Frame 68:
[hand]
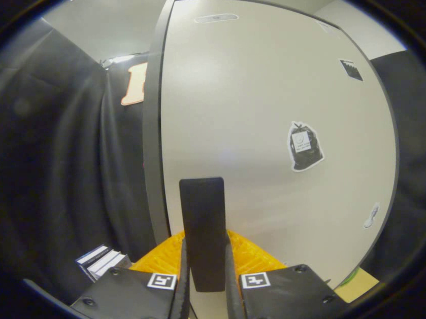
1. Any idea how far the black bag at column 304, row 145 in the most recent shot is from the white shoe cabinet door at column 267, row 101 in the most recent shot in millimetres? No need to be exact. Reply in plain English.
Straight-line distance, the black bag at column 304, row 145 in the most recent shot to the white shoe cabinet door at column 267, row 101 in the most recent shot: 58 mm.
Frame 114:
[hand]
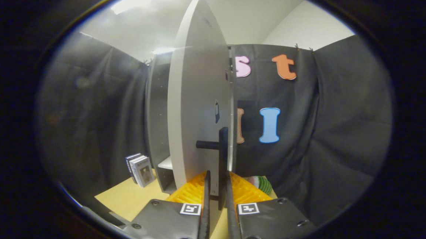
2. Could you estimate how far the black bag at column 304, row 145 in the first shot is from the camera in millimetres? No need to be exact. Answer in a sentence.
The black bag at column 304, row 145 in the first shot lies at roughly 139 mm from the camera.
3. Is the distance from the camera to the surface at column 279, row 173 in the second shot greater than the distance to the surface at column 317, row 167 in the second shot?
yes
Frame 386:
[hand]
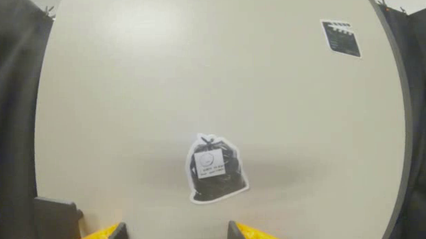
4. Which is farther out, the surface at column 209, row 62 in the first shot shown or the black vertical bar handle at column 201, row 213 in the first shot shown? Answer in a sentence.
Comparing the surface at column 209, row 62 in the first shot shown with the black vertical bar handle at column 201, row 213 in the first shot shown, the object at greater depth is the surface at column 209, row 62 in the first shot shown.
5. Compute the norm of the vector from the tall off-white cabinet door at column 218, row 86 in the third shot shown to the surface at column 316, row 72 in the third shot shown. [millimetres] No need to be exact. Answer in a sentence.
Going straight from the tall off-white cabinet door at column 218, row 86 in the third shot shown to the surface at column 316, row 72 in the third shot shown covers 80 mm.
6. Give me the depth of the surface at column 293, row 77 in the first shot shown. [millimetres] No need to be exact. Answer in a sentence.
From the look of it, the surface at column 293, row 77 in the first shot shown is 139 mm from the camera.
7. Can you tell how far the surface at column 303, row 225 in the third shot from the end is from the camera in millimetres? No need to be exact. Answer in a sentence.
The depth of the surface at column 303, row 225 in the third shot from the end is 142 mm.
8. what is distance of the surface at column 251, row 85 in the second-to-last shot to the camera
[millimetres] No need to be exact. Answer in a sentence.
The scene depth at the surface at column 251, row 85 in the second-to-last shot is 910 mm.
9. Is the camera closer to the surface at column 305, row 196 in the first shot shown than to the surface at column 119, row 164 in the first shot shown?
yes
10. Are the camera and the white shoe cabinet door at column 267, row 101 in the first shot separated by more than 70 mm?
yes
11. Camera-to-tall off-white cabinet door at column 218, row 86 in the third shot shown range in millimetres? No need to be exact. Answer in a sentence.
The distance from the camera to the tall off-white cabinet door at column 218, row 86 in the third shot shown comes out to 156 mm.
